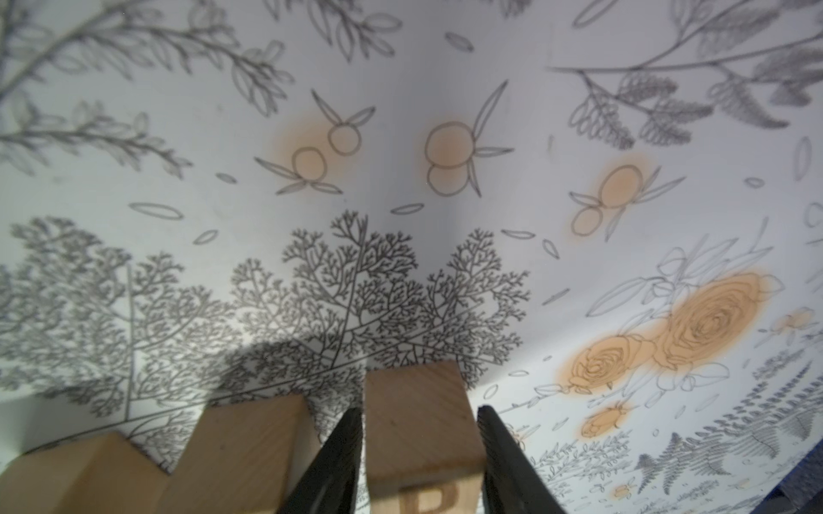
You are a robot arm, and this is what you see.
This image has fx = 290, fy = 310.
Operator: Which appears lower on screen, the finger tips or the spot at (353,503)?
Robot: the spot at (353,503)
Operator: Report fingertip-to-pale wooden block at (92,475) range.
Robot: 9.0cm
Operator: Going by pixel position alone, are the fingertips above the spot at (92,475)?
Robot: yes
